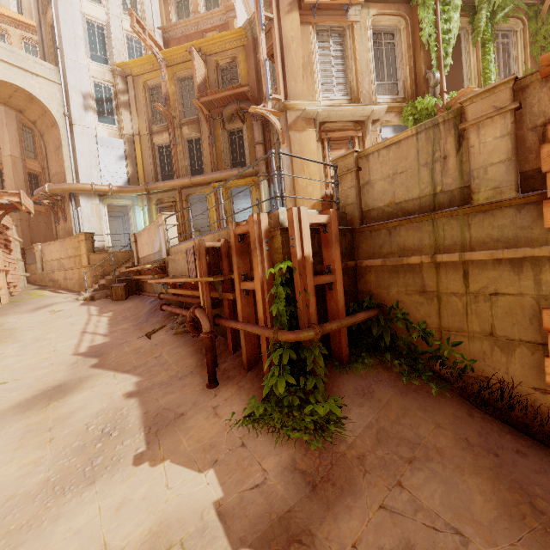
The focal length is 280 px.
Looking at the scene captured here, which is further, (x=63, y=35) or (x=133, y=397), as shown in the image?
(x=63, y=35)

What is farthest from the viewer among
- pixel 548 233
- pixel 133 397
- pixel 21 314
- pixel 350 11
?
pixel 21 314

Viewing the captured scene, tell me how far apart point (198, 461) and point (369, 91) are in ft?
41.2

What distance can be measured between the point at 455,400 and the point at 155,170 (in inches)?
796

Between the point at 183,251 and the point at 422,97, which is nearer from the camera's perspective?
the point at 183,251

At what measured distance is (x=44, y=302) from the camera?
495 inches

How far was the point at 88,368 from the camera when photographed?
641 cm

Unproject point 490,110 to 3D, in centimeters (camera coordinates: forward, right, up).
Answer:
(365, 286, 219)

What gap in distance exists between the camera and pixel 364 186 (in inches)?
211

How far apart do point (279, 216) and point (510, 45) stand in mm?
14960

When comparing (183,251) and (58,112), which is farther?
(58,112)

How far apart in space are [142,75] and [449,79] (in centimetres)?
1903

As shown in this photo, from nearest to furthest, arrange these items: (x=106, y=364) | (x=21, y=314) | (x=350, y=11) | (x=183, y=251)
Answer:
(x=106, y=364) → (x=183, y=251) → (x=350, y=11) → (x=21, y=314)

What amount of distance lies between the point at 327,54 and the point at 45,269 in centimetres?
1988

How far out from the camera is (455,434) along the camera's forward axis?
11.6 feet

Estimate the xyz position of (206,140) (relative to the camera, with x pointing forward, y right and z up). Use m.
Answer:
(17.62, -4.38, 8.62)

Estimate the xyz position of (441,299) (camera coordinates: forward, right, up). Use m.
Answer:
(4.38, 2.65, -0.39)

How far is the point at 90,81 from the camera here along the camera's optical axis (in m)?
17.3

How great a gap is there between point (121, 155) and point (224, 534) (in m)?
20.9

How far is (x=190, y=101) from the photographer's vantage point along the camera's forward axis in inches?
714

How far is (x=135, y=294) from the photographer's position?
12805 mm

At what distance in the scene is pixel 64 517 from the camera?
3.04m

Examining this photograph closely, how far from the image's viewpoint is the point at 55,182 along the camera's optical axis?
57.2ft
